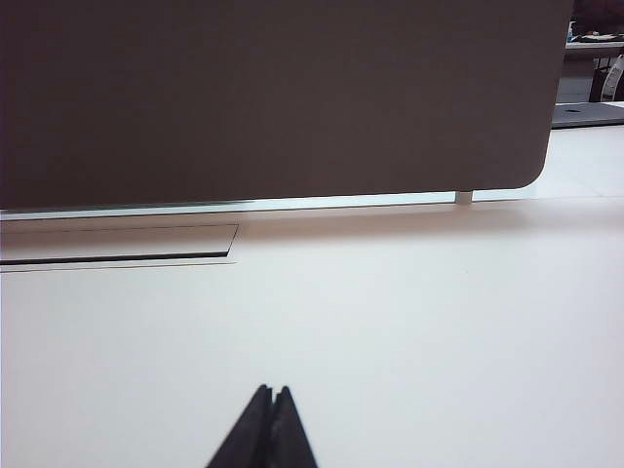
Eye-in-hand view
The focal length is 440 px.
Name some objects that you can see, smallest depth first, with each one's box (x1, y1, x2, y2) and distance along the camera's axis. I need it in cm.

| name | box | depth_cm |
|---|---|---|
| gray laptop | [0, 0, 571, 210] | 55.0 |
| gray laptop | [552, 102, 624, 129] | 110.7 |

